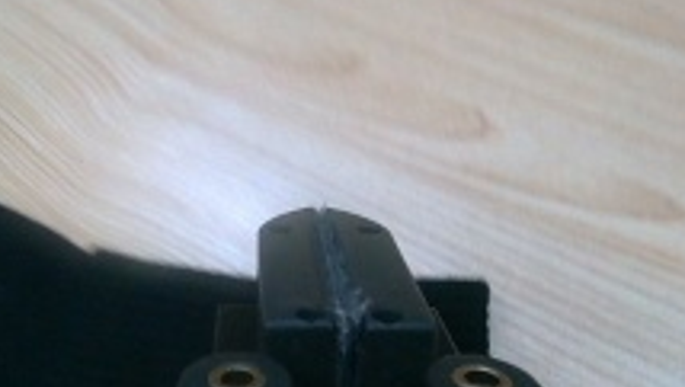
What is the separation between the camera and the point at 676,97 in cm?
20.1

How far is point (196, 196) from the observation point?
184 millimetres

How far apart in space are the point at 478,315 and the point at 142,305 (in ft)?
0.259

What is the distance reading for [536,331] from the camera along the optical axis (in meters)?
0.163

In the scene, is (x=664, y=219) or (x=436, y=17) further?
(x=436, y=17)

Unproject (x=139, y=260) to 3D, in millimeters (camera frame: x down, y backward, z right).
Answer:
(17, -173, -52)

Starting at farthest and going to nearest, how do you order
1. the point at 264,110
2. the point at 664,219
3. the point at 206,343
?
the point at 264,110
the point at 664,219
the point at 206,343

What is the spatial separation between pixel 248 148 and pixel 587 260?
0.091 meters

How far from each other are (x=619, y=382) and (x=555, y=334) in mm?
16

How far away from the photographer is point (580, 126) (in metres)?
0.196

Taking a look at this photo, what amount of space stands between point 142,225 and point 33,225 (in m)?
0.030

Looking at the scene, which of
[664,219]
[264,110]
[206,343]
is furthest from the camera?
[264,110]

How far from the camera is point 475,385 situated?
0.076 metres

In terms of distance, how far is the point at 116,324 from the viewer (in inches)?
6.34

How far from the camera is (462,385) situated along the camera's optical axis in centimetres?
7.5

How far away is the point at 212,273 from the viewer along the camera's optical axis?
0.171m

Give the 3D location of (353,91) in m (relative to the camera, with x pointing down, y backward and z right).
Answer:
(-0.029, -0.204, 0.002)

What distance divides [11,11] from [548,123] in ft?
0.574

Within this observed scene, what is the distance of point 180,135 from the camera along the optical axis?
19.6 centimetres

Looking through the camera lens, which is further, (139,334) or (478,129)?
(478,129)

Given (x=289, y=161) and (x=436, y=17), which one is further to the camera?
(x=436, y=17)

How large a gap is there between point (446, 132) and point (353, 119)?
0.025m

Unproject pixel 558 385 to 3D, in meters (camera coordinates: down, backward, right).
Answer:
(0.042, -0.156, 0.046)
